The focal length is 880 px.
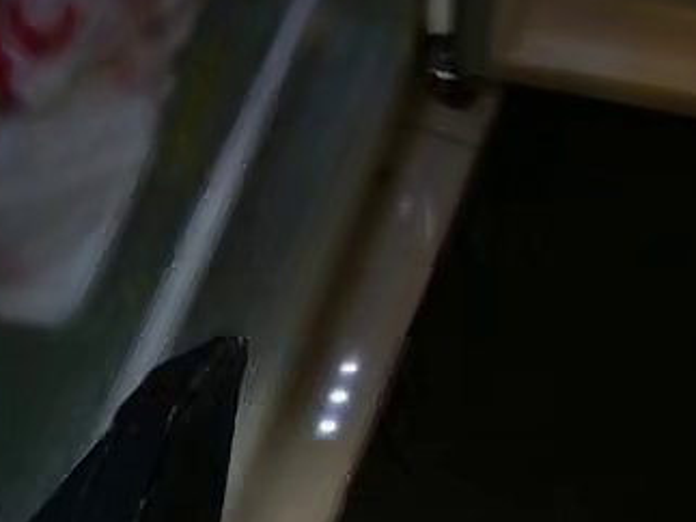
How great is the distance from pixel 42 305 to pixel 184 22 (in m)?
0.173

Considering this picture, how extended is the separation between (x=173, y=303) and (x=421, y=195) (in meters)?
0.370

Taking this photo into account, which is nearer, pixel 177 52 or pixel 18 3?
pixel 18 3

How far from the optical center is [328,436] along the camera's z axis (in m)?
0.735

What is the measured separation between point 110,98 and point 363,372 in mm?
363

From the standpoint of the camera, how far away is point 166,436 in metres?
0.084

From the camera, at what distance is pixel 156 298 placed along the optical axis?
1.535 feet

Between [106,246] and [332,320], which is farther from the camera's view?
[332,320]

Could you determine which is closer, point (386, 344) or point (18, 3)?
point (18, 3)

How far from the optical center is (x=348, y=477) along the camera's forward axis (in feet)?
2.372

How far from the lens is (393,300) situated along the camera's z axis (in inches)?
30.11

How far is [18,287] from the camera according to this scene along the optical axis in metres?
0.447

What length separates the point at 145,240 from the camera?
1.555 feet

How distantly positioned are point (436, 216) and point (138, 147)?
36.3 cm

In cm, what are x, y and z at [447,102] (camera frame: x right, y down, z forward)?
(9.2, -14.7, 80.8)

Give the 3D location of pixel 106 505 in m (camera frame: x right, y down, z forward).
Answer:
(-0.020, 0.021, 0.077)

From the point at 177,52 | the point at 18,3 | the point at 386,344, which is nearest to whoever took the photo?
the point at 18,3

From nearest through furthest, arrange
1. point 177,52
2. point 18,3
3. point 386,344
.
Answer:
point 18,3 → point 177,52 → point 386,344

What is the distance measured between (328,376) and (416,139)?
0.755 feet

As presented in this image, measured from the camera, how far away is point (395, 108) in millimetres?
774

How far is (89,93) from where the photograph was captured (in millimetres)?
454

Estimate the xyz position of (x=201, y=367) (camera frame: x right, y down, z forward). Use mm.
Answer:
(-16, 11, 97)

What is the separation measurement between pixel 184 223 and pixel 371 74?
287 mm
